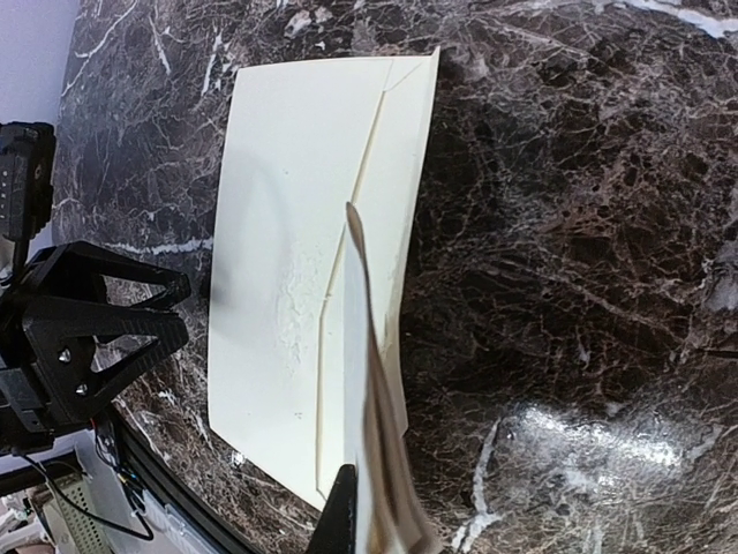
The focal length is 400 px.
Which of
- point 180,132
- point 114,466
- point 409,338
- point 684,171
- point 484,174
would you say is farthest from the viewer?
point 114,466

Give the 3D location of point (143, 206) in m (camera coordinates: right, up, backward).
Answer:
(-0.158, 0.053, -0.258)

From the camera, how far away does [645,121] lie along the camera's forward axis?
9.1cm

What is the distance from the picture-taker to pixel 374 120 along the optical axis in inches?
5.59

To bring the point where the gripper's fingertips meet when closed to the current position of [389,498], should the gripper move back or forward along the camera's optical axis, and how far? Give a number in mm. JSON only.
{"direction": "back", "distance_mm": 17}

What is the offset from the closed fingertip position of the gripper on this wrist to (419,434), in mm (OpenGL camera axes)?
(24, -11, -55)

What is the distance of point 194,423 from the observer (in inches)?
9.91

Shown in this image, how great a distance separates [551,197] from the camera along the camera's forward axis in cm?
11.2

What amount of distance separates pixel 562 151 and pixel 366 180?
72 millimetres

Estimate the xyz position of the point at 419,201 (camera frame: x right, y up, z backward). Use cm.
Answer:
(2.2, 2.7, -13.8)

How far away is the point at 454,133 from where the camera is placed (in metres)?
0.127

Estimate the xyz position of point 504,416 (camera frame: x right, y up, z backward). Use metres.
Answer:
(0.052, -0.049, -0.128)

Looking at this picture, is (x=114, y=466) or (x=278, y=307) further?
(x=114, y=466)

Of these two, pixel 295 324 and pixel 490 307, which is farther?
pixel 295 324

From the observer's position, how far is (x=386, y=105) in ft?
0.453

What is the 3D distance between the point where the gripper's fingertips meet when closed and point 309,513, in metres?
0.133

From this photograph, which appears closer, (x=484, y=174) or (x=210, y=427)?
(x=484, y=174)

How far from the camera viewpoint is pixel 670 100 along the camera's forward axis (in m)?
0.085

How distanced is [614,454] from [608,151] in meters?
0.099

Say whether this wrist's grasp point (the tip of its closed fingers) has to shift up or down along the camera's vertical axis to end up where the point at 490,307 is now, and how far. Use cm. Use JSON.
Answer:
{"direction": "up", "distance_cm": 4.2}

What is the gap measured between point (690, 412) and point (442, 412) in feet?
0.298

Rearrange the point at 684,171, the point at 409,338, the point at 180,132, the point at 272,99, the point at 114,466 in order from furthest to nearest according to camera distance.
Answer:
the point at 114,466 → the point at 180,132 → the point at 272,99 → the point at 409,338 → the point at 684,171

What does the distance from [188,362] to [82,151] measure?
0.950 ft

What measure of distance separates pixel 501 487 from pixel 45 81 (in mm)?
689

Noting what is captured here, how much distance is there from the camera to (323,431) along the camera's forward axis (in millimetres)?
176

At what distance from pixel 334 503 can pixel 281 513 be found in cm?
17.2

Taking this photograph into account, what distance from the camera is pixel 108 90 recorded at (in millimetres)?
294
